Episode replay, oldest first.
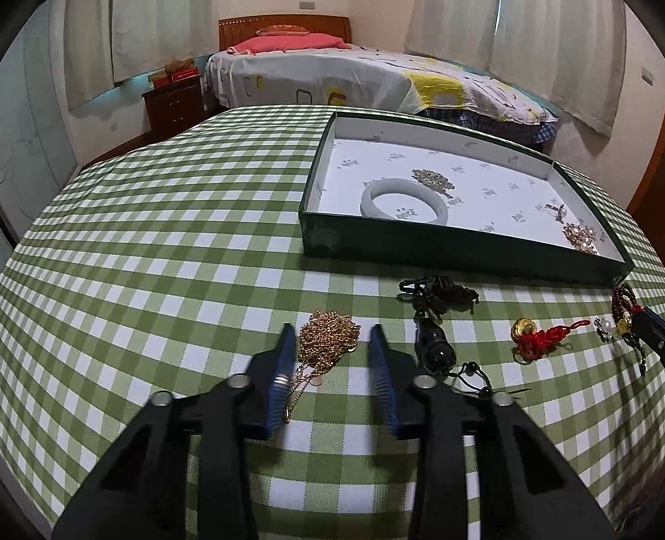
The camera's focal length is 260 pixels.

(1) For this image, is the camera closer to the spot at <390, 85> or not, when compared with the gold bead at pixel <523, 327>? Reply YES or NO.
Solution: NO
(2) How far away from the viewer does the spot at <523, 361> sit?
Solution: 11.8 cm
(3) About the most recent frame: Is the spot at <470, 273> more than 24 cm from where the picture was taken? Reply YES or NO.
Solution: NO
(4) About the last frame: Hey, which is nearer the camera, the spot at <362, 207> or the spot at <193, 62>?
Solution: the spot at <362, 207>
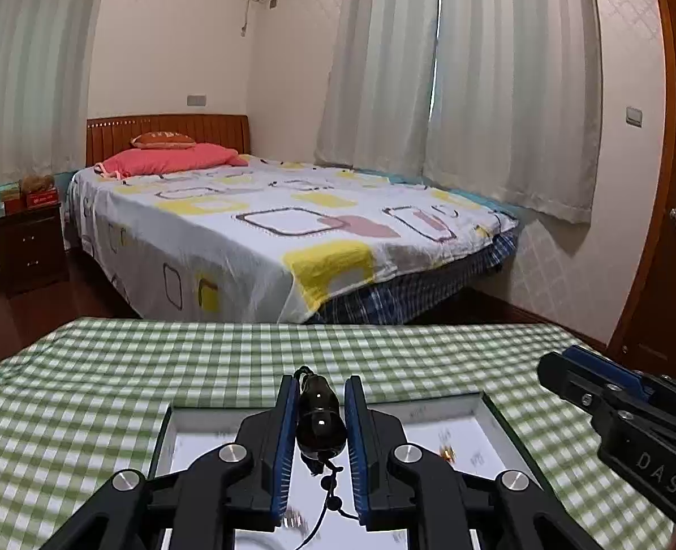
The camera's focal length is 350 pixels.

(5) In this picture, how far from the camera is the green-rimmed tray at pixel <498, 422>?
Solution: 31.3 cm
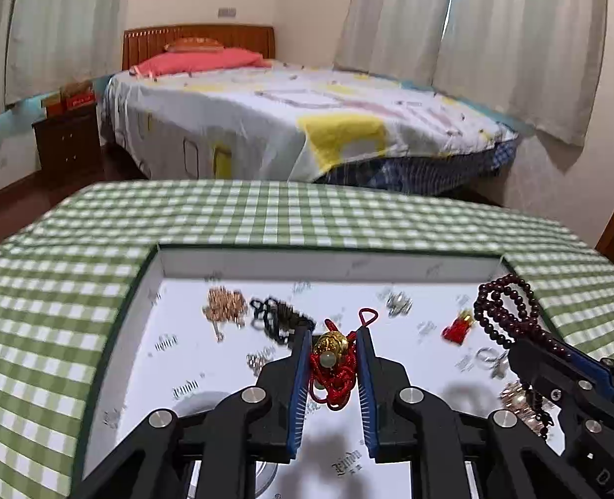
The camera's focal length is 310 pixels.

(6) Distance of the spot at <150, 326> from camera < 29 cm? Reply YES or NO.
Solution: YES
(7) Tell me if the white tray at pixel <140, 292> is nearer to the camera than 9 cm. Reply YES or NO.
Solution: NO
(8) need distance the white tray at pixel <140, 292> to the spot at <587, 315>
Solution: 46.7 cm
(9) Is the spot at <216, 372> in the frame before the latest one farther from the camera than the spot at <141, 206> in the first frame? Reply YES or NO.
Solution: YES
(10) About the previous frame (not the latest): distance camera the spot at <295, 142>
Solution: 246.8 cm
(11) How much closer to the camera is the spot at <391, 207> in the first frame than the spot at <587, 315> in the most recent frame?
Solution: 4.4 cm
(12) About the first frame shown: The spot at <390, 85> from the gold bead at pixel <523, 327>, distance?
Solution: 55.4 cm
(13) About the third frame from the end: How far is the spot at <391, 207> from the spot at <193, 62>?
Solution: 221.3 cm
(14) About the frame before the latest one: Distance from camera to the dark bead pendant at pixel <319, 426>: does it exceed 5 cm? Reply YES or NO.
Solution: YES
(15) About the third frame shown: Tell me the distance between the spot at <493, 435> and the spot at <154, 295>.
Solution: 24.5 cm
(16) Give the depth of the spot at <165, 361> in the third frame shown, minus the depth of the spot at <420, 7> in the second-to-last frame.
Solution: -132.3 cm
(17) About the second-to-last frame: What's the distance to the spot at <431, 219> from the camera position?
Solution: 119.2 cm
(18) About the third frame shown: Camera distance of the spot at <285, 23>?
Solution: 217.8 cm
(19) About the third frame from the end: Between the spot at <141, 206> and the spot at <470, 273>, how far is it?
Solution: 29.3 cm
